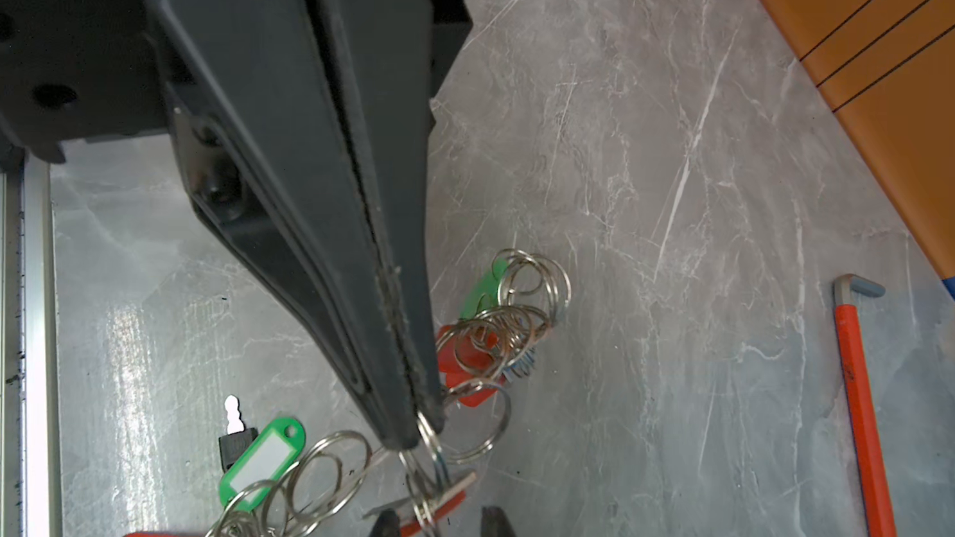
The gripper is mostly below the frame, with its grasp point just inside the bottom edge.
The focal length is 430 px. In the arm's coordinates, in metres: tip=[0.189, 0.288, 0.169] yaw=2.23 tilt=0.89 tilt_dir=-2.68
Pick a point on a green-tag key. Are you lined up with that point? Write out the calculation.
Green-tag key: pixel (261, 461)
Where the gripper would land if lowered straight down: (369, 500)
Offset right in the picture ≈ -0.057 m
Offset up in the picture ≈ 0.018 m
Picture right, in the arm's axes = (cos(yaw), sin(yaw)) = (cos(2.23), sin(2.23)) = (-0.612, 0.790)
Picture up, in the arm's axes = (-sin(yaw), cos(yaw)) = (-0.790, -0.612)
Move = offset right * picture right + offset up * picture up = -0.057 * (-0.612, 0.790) + 0.018 * (-0.790, -0.612) = (0.021, -0.056) m
Goal = tip + move = (0.189, 0.288) + (0.021, -0.056) = (0.210, 0.232) m
Distance to move = sqrt(0.021^2 + (-0.056)^2) = 0.060 m
Lined up (within 0.02 m)? 0.060 >= 0.02, so no
